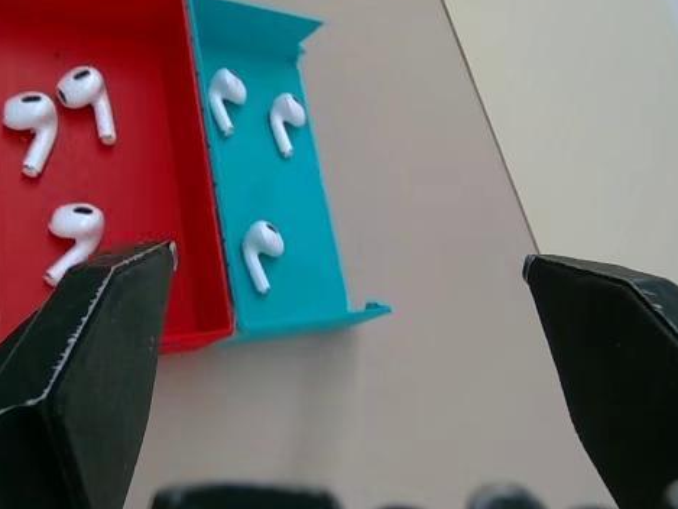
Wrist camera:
<question>What's the z-distance of the red tray at pixel <153, 195> from the camera? No need to be exact. Don't use digits.</question>
<answer>Two hundred thirty-six millimetres</answer>
<question>I'm wondering how far point <485, 67> is from point <272, 421>. No need to be exact. Don't use digits.</question>
<answer>Three hundred seven millimetres</answer>
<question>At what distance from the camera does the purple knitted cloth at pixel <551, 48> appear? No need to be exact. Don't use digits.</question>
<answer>Not in the image</answer>
